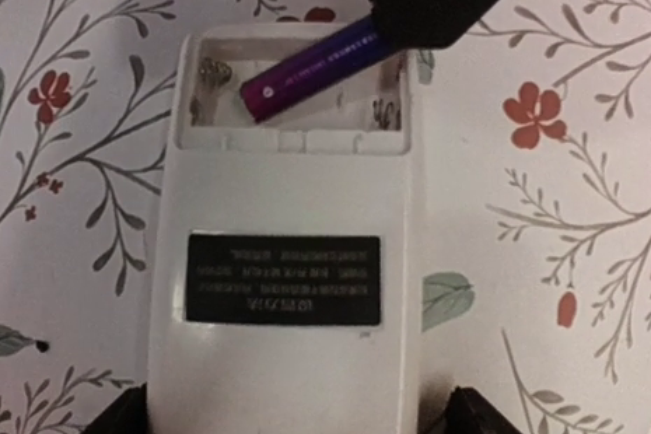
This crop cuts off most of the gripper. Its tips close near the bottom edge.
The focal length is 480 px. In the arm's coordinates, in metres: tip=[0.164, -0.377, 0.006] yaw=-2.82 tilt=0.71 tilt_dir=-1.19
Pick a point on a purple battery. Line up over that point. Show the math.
Purple battery: pixel (356, 46)
Where the gripper would land: (300, 414)
Offset right in the image: about 0.013 m
Offset up in the image: about 0.076 m
Image right, in the arm's axes = (cos(yaw), sin(yaw)) = (cos(-2.82), sin(-2.82)) = (-0.949, -0.316)
Image up, in the arm's axes = (-sin(yaw), cos(yaw)) = (0.316, -0.949)
Move = offset right * image right + offset up * image up = 0.013 * (-0.949, -0.316) + 0.076 * (0.316, -0.949) = (0.012, -0.076) m
Goal = tip + move = (0.164, -0.377) + (0.012, -0.076) = (0.176, -0.453) m
Distance to move = sqrt(0.012^2 + (-0.076)^2) = 0.077 m
Lined up to begin with (within 0.02 m)? 0.077 >= 0.02, so no
